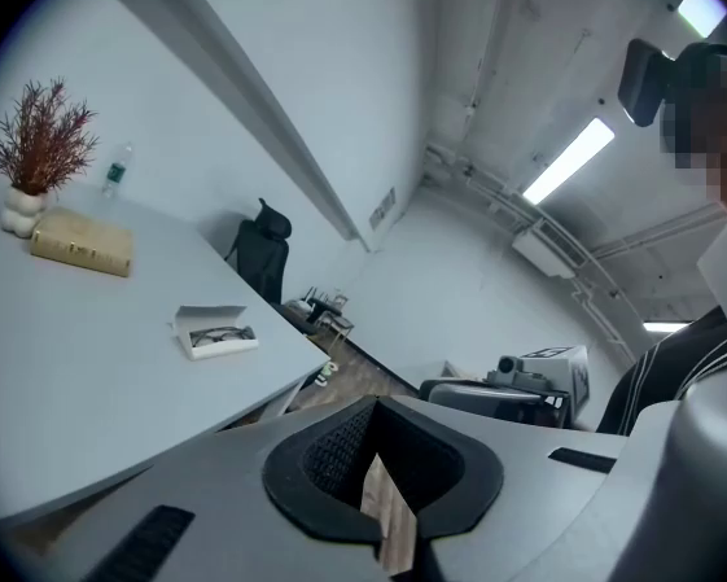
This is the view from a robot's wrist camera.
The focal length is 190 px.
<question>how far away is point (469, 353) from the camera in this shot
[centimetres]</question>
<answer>~268.5 cm</answer>
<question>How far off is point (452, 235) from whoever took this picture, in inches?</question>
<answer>~113.9 in</answer>
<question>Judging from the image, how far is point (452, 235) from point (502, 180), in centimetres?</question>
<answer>~110.0 cm</answer>
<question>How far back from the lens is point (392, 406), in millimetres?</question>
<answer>~93 mm</answer>
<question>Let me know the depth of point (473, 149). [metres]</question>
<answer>~1.952 m</answer>
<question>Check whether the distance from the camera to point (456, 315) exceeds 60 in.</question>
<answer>Yes</answer>
